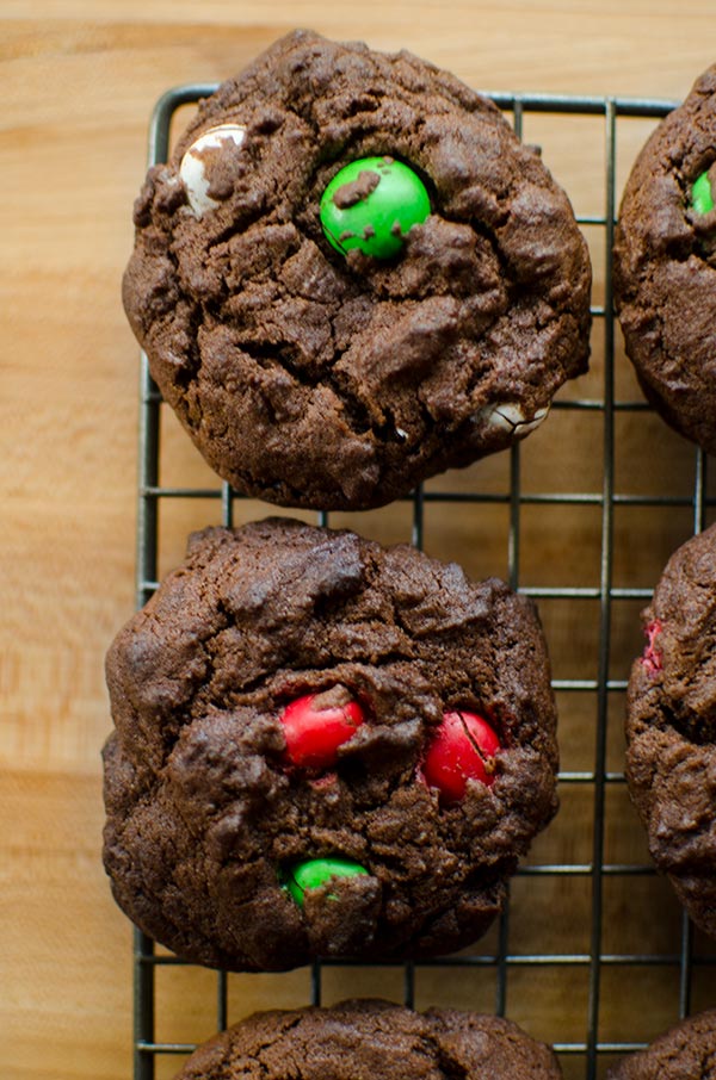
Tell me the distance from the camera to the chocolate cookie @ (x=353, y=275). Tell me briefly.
It's 0.236 m away.

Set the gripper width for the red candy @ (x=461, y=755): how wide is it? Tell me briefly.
Approximately 0.013 m.

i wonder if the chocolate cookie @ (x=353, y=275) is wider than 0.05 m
yep

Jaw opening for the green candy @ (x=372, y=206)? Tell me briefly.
I'd estimate 0.016 m.

